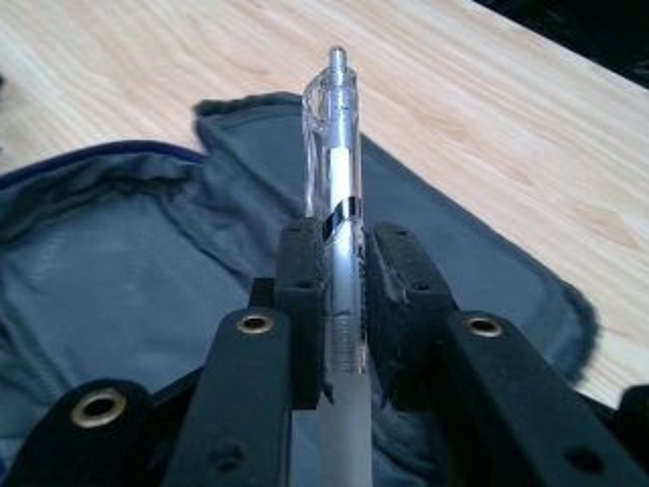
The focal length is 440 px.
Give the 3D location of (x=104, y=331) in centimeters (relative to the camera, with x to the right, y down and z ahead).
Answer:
(-9.6, 3.8, 18.7)

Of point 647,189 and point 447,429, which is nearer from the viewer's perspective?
point 447,429

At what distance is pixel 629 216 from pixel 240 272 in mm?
239

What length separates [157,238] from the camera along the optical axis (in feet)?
0.71

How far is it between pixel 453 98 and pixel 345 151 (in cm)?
24.8

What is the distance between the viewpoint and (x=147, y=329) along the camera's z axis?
19.1 cm

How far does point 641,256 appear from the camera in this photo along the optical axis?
259 millimetres

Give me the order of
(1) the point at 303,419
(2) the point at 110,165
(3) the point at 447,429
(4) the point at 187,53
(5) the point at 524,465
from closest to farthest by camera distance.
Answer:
(5) the point at 524,465 < (3) the point at 447,429 < (1) the point at 303,419 < (2) the point at 110,165 < (4) the point at 187,53

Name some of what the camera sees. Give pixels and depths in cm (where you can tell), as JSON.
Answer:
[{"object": "clear plastic click pen", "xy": [337, 163]}, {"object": "open grey fabric pencil case", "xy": [112, 272], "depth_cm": 20.3}]

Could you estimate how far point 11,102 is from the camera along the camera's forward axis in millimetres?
267

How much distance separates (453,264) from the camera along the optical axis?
0.683 feet

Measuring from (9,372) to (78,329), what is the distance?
0.094 ft

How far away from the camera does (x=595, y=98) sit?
347 mm

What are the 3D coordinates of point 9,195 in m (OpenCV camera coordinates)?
(-0.132, -0.020, 0.178)

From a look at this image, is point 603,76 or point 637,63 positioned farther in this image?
point 637,63

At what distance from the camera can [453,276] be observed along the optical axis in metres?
0.20

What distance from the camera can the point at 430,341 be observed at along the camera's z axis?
7.7cm

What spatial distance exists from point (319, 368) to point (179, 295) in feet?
0.46
